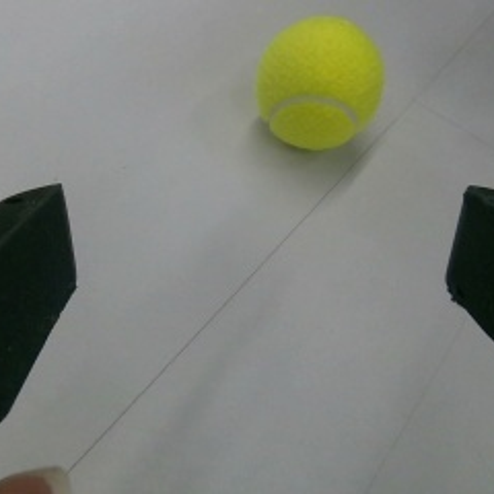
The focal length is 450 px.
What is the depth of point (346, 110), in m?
0.21
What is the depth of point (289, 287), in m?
0.21
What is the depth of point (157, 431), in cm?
17.5
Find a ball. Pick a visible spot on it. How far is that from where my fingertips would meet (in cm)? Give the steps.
Where the fingertips would meet: pixel (252, 227), depth ≈ 10.8 cm
Ball: pixel (320, 83), depth ≈ 20.8 cm
Forward = object depth - fingertip depth = 20.8 - 10.8 = 10.0 cm
Right of the fingertips ≈ 3.6 cm
Down from the fingertips ≈ -7.2 cm
Straight-line distance = √(forward² + right² + down²) = √(10.0² + 3.6² + (-7.2)²) = 12.8 cm
